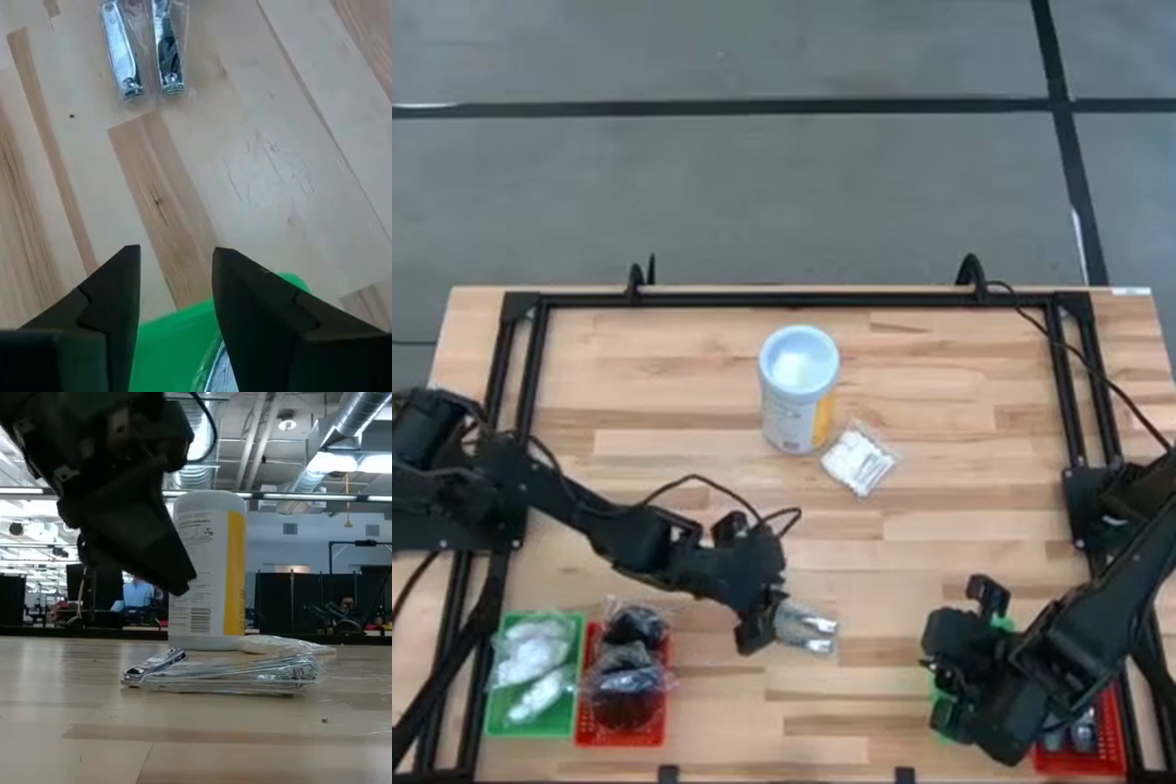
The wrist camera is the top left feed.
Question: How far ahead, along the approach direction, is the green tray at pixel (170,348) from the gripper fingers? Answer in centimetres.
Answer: Approx. 6.4 cm

